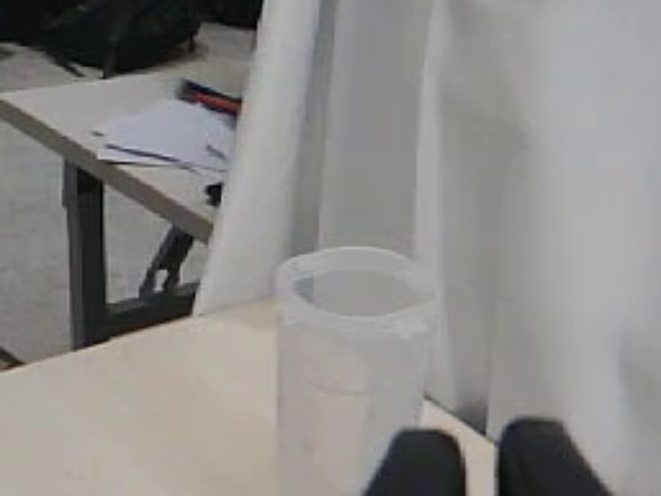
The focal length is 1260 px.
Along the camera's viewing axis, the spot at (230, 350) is 36.4 in out.
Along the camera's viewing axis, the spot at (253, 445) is 32.0 in out.
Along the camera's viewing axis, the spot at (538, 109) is 28.9 in out.
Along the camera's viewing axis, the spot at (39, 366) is 34.8 in out.
